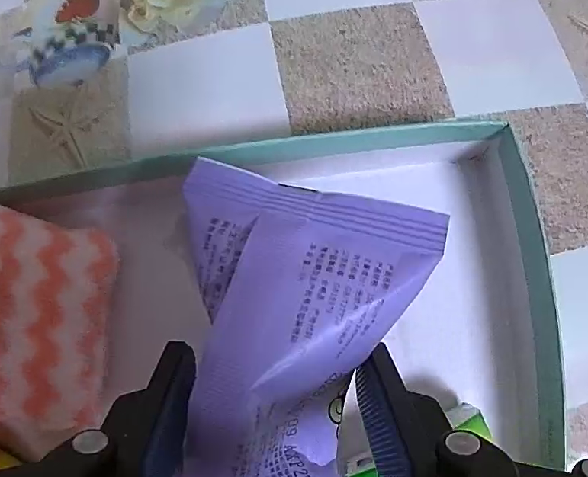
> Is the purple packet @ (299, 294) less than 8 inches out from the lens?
Yes.
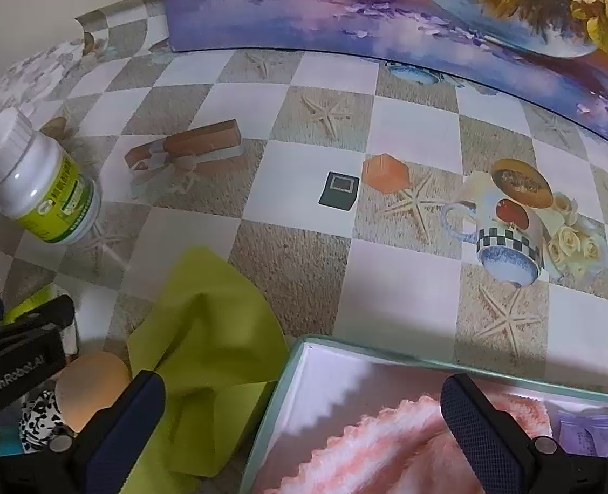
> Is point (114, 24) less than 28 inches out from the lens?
Yes.
